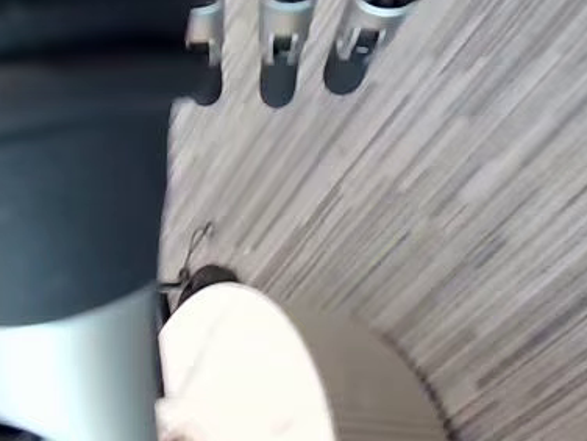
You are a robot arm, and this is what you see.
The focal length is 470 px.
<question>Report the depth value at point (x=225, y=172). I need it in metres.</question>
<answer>1.426 m</answer>
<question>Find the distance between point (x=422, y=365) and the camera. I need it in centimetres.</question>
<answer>79.1 cm</answer>
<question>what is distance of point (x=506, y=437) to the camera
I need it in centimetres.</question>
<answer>67.4 cm</answer>
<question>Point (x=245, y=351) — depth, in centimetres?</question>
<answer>68.8 cm</answer>
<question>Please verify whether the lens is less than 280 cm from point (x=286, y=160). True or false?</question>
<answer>true</answer>
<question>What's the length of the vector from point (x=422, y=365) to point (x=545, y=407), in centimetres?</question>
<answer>17.8 cm</answer>
